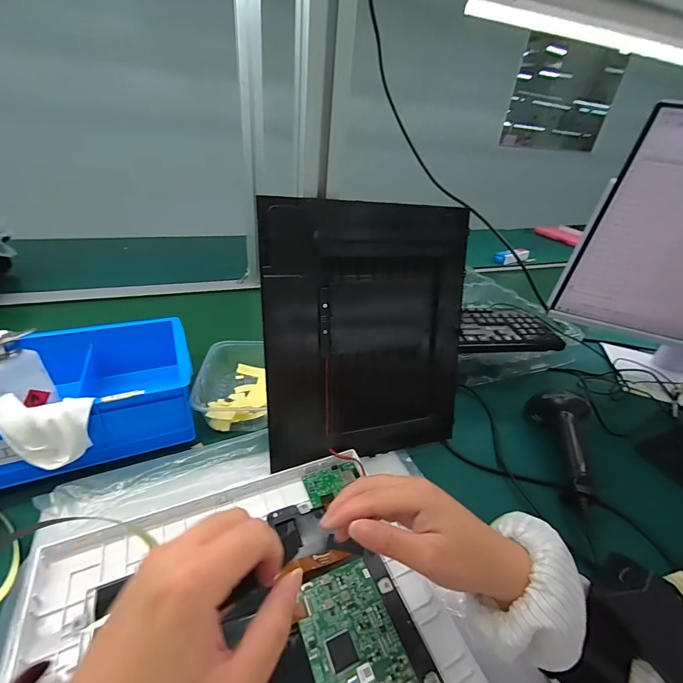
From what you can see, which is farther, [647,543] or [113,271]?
[113,271]

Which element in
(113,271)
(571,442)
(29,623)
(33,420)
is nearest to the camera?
(29,623)

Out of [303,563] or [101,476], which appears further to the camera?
[101,476]

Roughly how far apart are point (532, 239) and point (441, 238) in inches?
56.13

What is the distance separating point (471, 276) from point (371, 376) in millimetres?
606

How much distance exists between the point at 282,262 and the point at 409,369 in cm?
20.1

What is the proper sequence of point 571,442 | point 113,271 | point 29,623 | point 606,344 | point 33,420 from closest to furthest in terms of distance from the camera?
1. point 29,623
2. point 33,420
3. point 571,442
4. point 606,344
5. point 113,271

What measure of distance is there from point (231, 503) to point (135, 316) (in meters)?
0.760

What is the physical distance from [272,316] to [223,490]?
0.199m

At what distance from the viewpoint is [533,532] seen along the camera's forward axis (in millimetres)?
245

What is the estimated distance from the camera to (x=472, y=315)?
630 mm

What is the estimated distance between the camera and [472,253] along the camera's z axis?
1.227m

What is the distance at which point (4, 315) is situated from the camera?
0.709m

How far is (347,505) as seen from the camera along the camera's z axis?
0.785 feet

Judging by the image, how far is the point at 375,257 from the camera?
37.9cm

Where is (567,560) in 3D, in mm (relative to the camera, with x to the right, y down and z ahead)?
(141, 137, 219)

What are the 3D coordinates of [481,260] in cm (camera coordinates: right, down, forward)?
(48.4, -27.9, 121.0)

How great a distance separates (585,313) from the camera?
61.3 cm

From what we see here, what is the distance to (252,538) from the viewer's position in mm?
164

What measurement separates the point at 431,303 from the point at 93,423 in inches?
15.57

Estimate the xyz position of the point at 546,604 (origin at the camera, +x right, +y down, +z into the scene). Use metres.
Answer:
(0.117, 0.150, 0.200)

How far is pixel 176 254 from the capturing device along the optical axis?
1.099 meters

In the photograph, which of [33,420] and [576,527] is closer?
[33,420]
